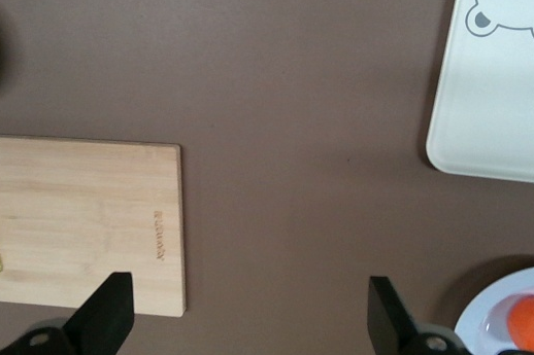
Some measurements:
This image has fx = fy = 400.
required vertical fingertip shift to the plate at pixel (516, 116), wrist frame: Up 7.2 centimetres
jaw tips to the plate at pixel (516, 116) forward along the gripper's axis: 29.3 centimetres
left or right from the jaws to the plate at pixel (516, 116): Right
